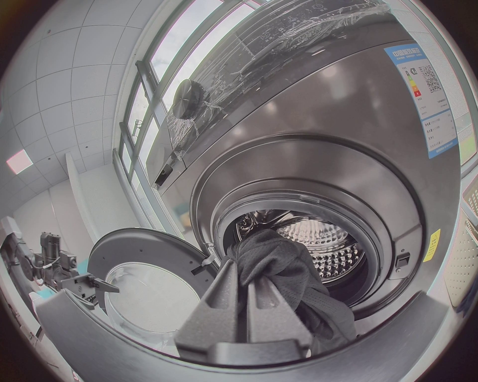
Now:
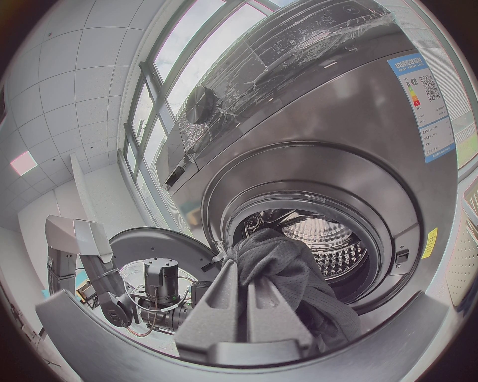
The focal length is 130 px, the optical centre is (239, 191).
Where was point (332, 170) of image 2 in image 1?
[327, 166]
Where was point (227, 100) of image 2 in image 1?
[213, 92]
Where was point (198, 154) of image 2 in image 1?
[185, 151]
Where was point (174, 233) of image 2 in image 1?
[163, 235]
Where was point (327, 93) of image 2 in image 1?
[319, 82]
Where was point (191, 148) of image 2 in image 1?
[178, 145]
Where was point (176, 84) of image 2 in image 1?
[172, 83]
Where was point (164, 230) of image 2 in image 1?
[153, 231]
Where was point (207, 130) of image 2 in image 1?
[193, 126]
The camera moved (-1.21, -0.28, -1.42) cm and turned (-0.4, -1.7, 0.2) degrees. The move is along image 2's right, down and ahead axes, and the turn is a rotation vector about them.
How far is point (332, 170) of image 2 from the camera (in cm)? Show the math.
In image 1: (327, 166)
Lens distortion: too large to triangulate
Depth ≈ 12.9 cm
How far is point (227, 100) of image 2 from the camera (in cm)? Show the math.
In image 1: (213, 92)
Lens distortion: too large to triangulate
Depth ≈ 15.1 cm
